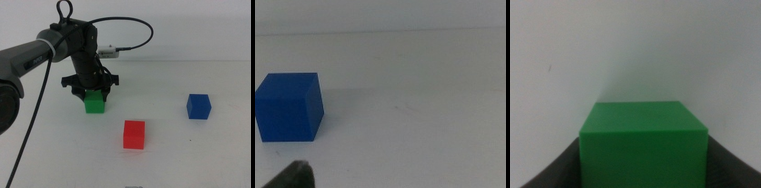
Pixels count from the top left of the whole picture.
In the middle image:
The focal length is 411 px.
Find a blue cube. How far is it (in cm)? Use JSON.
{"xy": [288, 107], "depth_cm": 39.0}
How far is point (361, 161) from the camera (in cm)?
38.2
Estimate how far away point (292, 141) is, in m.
0.410
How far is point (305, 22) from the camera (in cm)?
64.7
